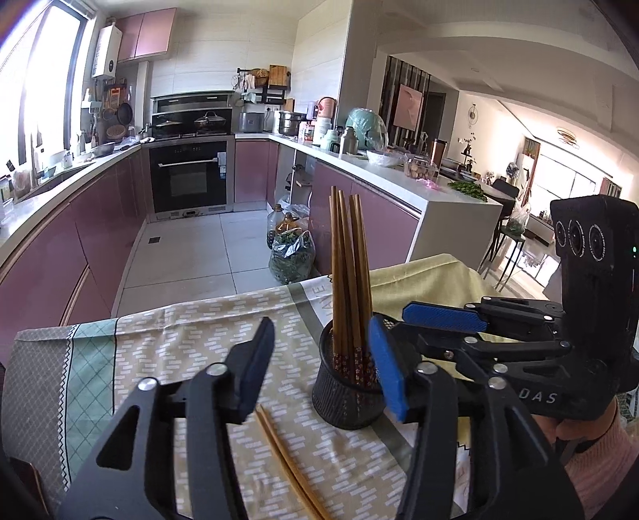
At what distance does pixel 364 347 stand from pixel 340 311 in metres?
0.042

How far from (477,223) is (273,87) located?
8.263ft

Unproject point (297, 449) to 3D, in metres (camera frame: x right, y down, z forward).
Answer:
(-0.023, 0.182, 0.182)

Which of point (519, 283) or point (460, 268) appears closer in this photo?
point (460, 268)

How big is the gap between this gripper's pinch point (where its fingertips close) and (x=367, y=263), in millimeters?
101

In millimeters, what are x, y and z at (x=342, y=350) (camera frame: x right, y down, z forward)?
(19, 81, 206)

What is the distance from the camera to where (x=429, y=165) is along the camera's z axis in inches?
34.80

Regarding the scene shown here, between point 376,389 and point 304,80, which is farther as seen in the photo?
point 304,80

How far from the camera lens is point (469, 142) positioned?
12.579 feet

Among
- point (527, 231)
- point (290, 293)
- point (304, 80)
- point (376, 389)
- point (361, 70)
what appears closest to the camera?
point (376, 389)

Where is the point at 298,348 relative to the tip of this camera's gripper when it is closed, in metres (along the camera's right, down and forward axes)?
(-0.028, 0.077, 0.161)

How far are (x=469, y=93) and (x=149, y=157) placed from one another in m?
5.037

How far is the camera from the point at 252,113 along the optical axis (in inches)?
80.19

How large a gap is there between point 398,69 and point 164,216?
3641 mm

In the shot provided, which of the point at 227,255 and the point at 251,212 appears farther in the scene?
the point at 251,212

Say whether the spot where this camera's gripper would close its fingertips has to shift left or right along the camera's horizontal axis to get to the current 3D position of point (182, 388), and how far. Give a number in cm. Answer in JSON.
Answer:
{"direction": "left", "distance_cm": 4.9}

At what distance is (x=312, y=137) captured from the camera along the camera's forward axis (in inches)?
68.42

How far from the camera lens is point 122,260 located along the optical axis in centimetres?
124.1

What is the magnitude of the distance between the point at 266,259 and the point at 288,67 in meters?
2.242

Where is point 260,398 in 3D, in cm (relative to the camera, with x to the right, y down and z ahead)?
(-6.4, 14.7, 22.4)

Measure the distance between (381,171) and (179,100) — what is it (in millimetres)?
2298

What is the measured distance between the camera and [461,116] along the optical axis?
11.450ft

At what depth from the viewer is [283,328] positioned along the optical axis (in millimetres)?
316

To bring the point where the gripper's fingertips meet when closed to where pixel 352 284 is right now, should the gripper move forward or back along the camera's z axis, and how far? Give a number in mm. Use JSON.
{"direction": "forward", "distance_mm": 80}

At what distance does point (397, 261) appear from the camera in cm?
83.1

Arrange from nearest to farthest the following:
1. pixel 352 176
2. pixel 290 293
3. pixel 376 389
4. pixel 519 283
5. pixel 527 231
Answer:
pixel 376 389
pixel 290 293
pixel 352 176
pixel 519 283
pixel 527 231

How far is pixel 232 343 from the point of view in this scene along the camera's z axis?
0.281m
